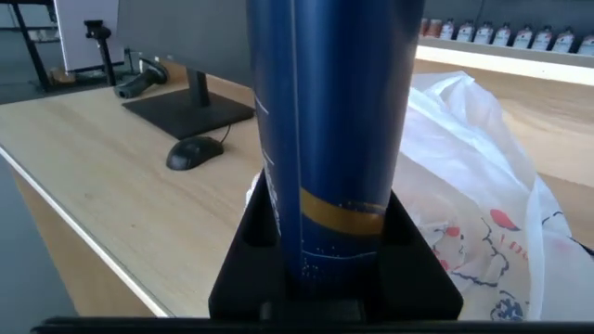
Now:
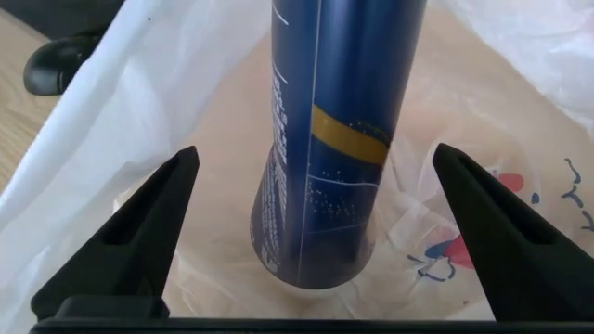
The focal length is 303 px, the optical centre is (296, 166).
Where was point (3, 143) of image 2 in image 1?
[163, 197]
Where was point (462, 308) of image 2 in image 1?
hidden
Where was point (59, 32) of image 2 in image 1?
[179, 132]
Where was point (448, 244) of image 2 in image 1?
hidden
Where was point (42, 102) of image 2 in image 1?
[177, 175]
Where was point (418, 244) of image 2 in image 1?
hidden
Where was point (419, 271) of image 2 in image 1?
hidden
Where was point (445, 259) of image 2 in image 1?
hidden
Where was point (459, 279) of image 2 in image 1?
hidden
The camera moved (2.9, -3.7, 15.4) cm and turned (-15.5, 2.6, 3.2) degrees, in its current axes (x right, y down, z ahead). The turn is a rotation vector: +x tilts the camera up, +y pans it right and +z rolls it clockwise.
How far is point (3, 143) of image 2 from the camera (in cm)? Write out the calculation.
Same point in image 1: (163, 197)
Lens distortion: small
With the camera's turn undone = (163, 197) rotated by (15.5, -2.6, -3.2) degrees = (145, 122)
Shift in x = 145 - 3 = 142 px
Pixels from centre = 145 - 296 = -151 px
Depth = (focal length * move right - pixels from centre * move ahead) / shift = (303 * 2.9 - (-151) * 15.4) / 142 = (878.7 - (-2325.4)) / 142 = 3204.1 / 142 = 22.6 cm
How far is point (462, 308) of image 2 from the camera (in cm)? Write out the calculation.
Same point in image 1: hidden, so can't triangulate
Depth by eye ≈ 12.8 cm
